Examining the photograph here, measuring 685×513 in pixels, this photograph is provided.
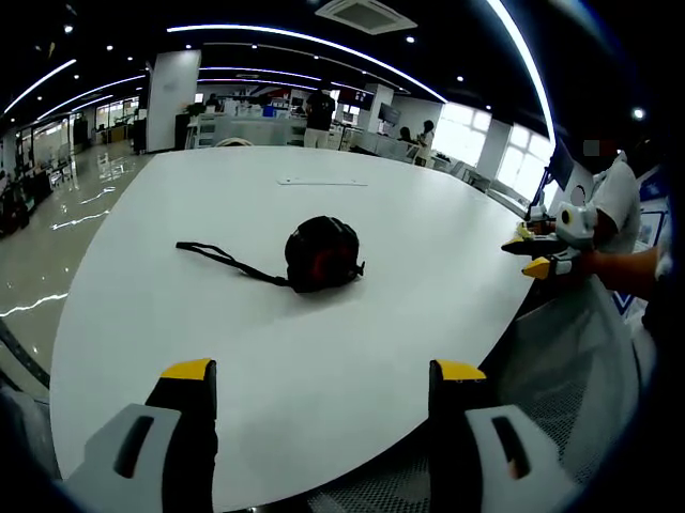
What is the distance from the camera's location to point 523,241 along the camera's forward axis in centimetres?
27.5

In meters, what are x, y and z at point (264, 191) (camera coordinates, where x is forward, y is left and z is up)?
(0.500, 0.163, 0.166)

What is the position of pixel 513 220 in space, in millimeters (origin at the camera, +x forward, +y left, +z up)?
(1081, -1146, 263)

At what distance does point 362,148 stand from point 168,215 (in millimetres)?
1855

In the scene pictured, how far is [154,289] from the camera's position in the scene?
0.698 feet

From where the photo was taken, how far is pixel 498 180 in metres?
4.25

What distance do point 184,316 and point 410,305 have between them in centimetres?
28.2

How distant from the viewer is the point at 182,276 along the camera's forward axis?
24.3cm

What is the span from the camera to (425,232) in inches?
19.84

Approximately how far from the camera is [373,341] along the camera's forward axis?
0.23 m

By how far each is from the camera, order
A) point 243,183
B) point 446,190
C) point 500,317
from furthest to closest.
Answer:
1. point 446,190
2. point 243,183
3. point 500,317

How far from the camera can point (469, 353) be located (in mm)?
237

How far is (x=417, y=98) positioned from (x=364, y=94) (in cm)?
394.9

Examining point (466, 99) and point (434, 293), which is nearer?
point (434, 293)

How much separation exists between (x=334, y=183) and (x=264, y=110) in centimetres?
517.0

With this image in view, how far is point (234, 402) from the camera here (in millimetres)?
149

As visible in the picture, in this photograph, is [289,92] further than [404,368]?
Yes

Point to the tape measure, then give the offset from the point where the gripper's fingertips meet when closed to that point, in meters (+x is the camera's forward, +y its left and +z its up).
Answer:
(322,253), offset (0.126, 0.015, 0.067)
